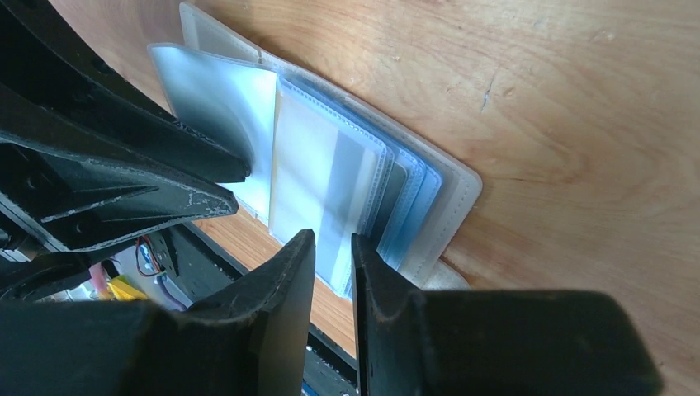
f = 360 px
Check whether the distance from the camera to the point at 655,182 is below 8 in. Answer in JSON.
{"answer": true}
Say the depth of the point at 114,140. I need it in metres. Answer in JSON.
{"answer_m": 0.146}
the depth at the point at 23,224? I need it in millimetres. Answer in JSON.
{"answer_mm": 152}
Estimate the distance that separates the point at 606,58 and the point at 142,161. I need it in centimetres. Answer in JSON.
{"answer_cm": 16.2}
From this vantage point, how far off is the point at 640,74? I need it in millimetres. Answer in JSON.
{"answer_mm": 76}
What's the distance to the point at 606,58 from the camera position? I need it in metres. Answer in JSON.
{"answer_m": 0.078}
